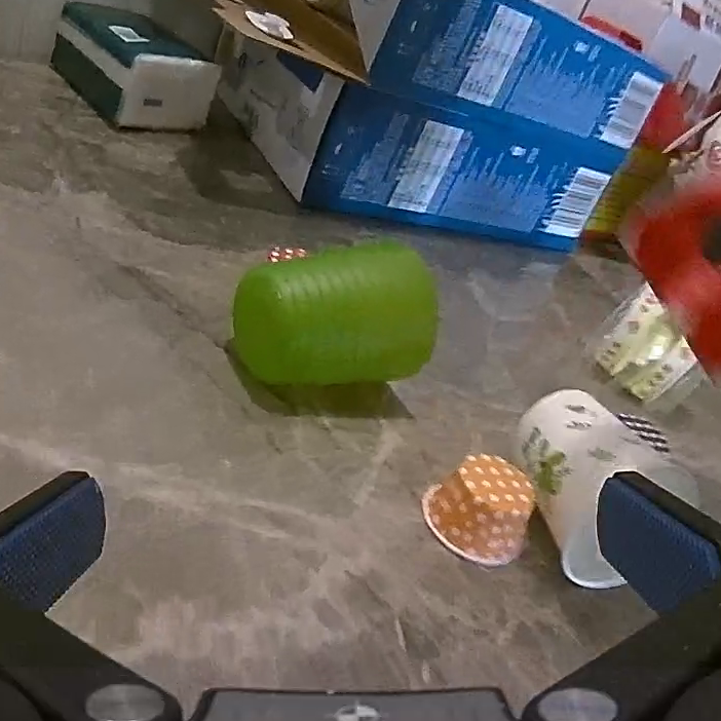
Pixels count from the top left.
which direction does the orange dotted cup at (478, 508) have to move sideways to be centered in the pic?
Left.

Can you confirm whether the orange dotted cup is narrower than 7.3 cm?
Yes.

